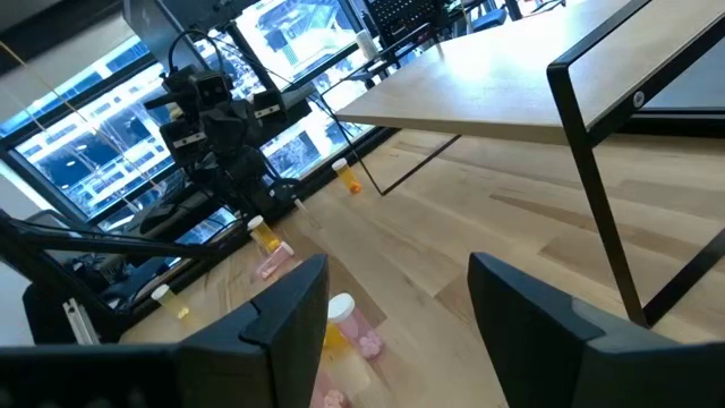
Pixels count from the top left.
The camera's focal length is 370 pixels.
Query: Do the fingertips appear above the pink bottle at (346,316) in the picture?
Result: Yes.
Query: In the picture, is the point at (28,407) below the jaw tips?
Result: Yes.
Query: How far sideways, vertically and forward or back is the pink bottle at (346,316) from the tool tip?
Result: 1.2 inches to the left, 5.3 inches down and 6.0 inches forward to get there.
